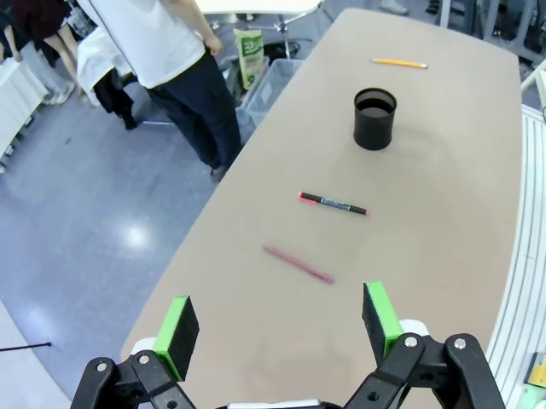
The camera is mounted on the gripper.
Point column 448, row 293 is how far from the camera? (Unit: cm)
Its depth is about 45.6 cm.
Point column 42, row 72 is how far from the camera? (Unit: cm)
Its depth is about 263.5 cm.
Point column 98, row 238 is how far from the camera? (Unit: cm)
Its depth is about 188.3 cm.
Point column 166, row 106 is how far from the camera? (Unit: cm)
Its depth is about 131.2 cm.
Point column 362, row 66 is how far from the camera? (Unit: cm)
Its depth is about 72.9 cm.
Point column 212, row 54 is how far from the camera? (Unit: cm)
Its depth is about 114.0 cm.
